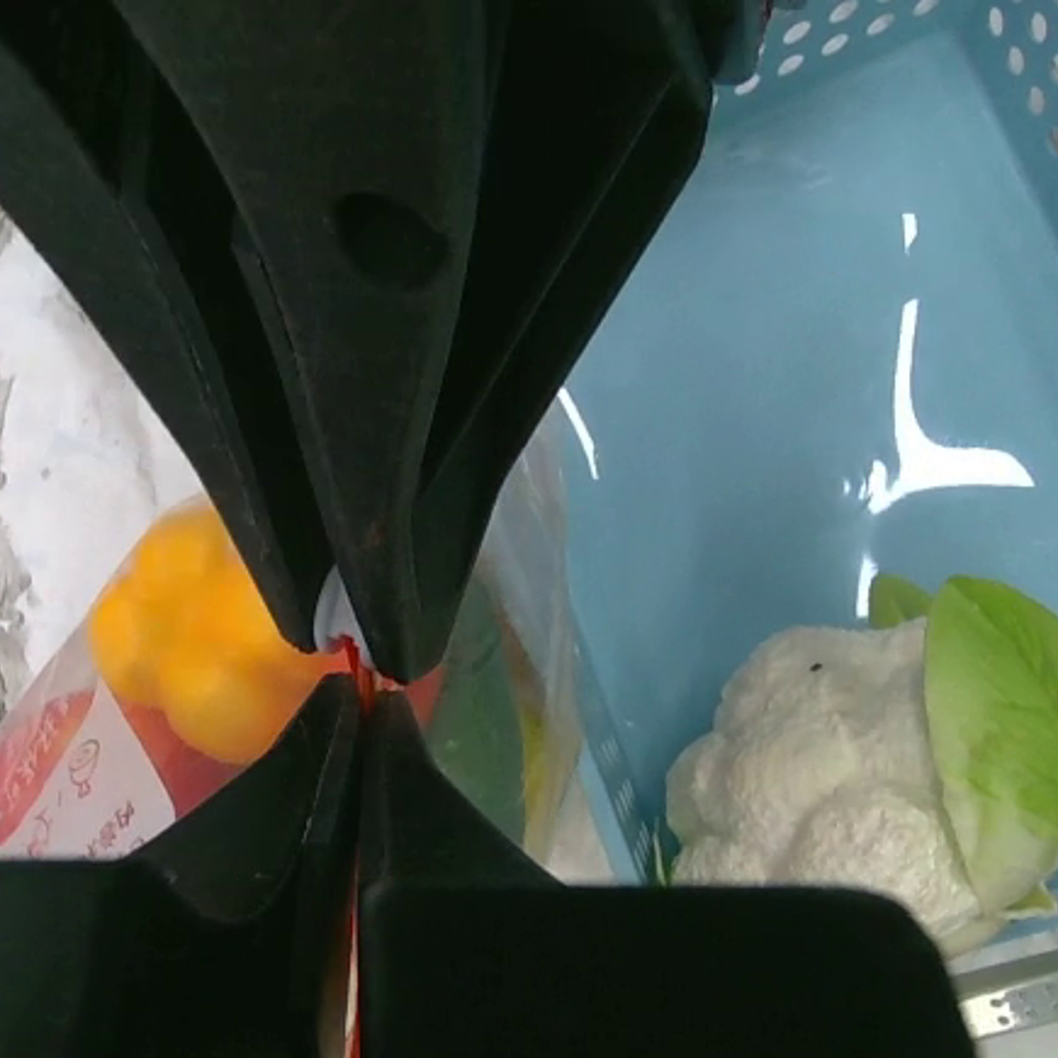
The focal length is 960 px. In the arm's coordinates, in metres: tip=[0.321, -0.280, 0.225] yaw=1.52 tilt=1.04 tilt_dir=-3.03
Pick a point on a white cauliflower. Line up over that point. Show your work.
White cauliflower: at (813, 784)
Going straight down, the gripper lands at: (537, 725)
Error right in the picture ≈ 0.078 m
Error up in the picture ≈ -0.015 m
Picture right, in the arm's axes = (cos(yaw), sin(yaw)) = (cos(1.52), sin(1.52)) = (0.051, 0.999)
Picture up, in the arm's axes = (-sin(yaw), cos(yaw)) = (-0.999, 0.051)
Move = error right * picture right + error up * picture up = 0.078 * (0.051, 0.999) + (-0.015) * (-0.999, 0.051) = (0.019, 0.077) m
Goal = tip + move = (0.321, -0.280) + (0.019, 0.077) = (0.340, -0.203) m
Length of the move = sqrt(0.019^2 + 0.077^2) = 0.079 m
Lined up already (within 0.02 m)? 0.079 >= 0.02, so no
